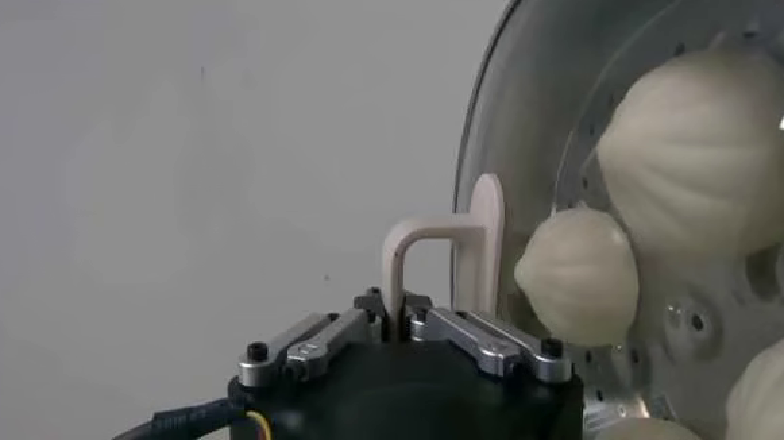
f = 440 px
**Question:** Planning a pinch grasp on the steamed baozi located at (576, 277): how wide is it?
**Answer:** I'd say 6.2cm.

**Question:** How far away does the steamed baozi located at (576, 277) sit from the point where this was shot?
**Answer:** That's 23.0cm.

